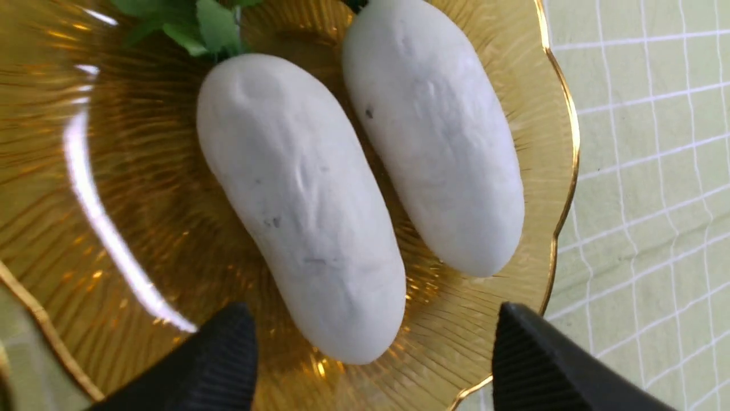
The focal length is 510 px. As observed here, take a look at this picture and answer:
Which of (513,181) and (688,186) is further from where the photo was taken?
(688,186)

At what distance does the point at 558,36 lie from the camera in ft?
1.023

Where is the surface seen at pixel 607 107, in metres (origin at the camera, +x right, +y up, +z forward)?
(0.157, 0.069, 0.338)

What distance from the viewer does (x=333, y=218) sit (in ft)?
0.579

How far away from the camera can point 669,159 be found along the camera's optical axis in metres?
0.377

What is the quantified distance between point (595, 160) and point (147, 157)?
269 mm

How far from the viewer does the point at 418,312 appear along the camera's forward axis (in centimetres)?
25.0

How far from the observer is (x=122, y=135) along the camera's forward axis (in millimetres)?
184

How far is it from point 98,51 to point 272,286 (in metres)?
0.108

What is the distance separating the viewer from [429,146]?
214 millimetres

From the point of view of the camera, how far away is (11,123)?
0.551 ft

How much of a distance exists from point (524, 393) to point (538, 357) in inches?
0.43

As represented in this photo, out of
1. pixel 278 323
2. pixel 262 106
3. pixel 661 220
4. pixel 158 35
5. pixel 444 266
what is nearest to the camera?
pixel 262 106

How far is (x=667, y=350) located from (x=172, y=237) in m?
0.362

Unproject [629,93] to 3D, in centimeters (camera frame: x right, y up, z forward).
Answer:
(17.8, 8.0, 35.0)

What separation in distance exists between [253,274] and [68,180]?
75 mm

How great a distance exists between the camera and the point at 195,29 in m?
0.189

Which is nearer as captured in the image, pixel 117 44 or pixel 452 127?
pixel 117 44

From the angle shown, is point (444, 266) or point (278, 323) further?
point (444, 266)

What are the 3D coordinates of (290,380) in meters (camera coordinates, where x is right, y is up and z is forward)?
(-0.031, -0.067, 0.207)

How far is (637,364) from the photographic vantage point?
1.189 feet

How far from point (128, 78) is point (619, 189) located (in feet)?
0.994

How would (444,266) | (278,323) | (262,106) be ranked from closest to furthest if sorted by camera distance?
(262,106)
(278,323)
(444,266)
